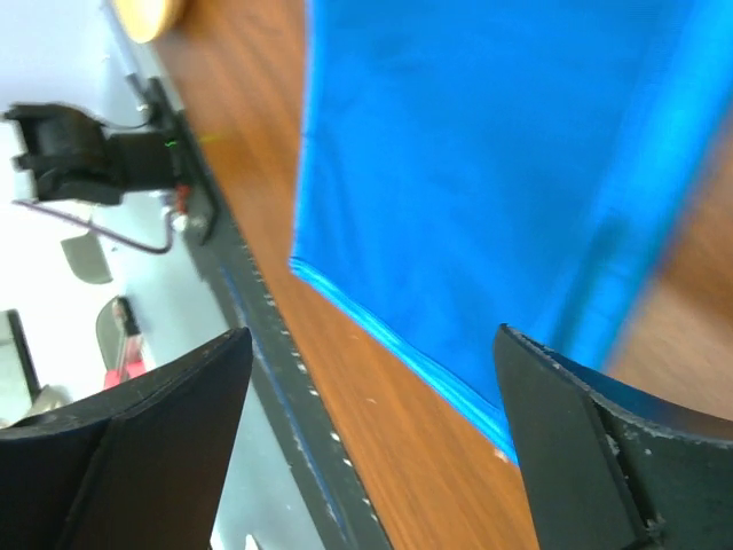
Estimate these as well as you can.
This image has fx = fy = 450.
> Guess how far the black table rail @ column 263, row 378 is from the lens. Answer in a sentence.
The distance from the camera to the black table rail @ column 263, row 378 is 0.463 metres.
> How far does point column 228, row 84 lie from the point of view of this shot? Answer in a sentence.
The z-distance from the camera to point column 228, row 84 is 0.401 metres.
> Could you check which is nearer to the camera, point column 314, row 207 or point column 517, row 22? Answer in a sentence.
Between point column 314, row 207 and point column 517, row 22, the lens is nearest to point column 517, row 22.
